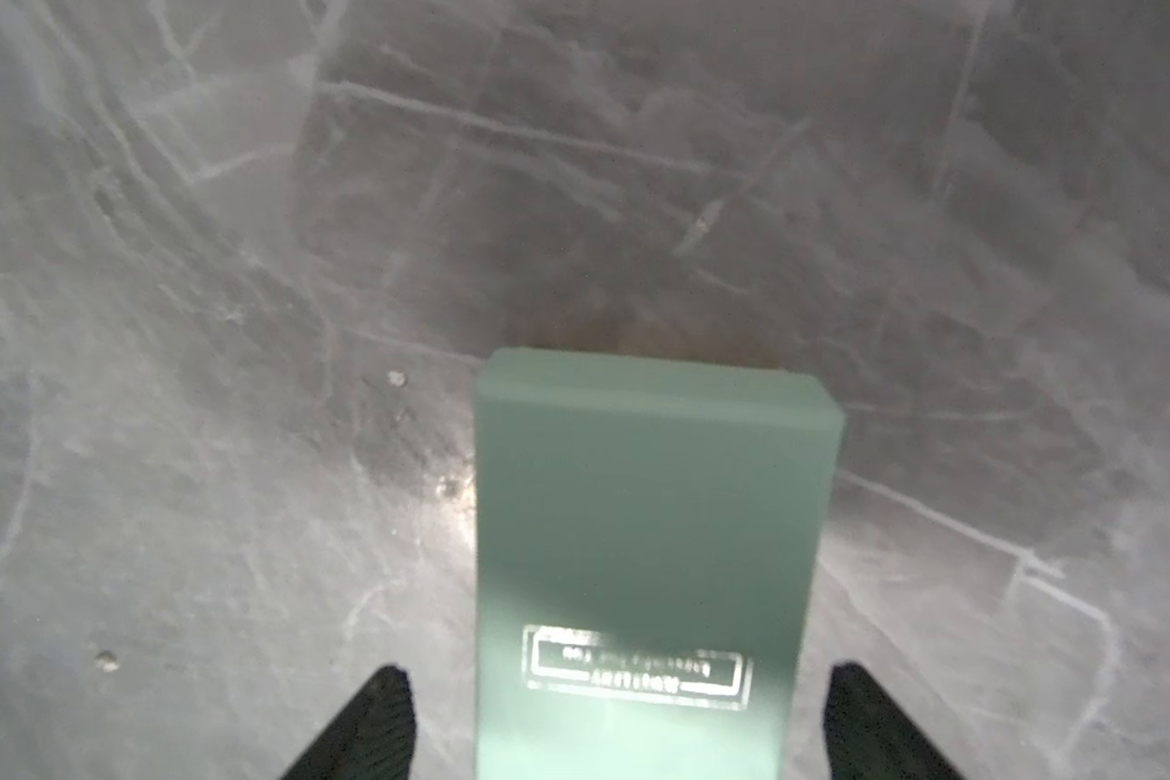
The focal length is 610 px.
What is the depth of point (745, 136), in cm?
10.0
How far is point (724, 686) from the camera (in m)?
0.093
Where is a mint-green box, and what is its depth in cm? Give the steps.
Location: (644, 539)
Endpoints: (475, 596), (804, 628)
Size in pixels = sqrt((804 - 475)**2 + (628 - 596)**2) = 331 px
True size ~ 4.9 cm
Distance = focal length * true size / size in pixels = 610 * 4.9 / 331 = 9.0 cm
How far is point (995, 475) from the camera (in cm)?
11.4
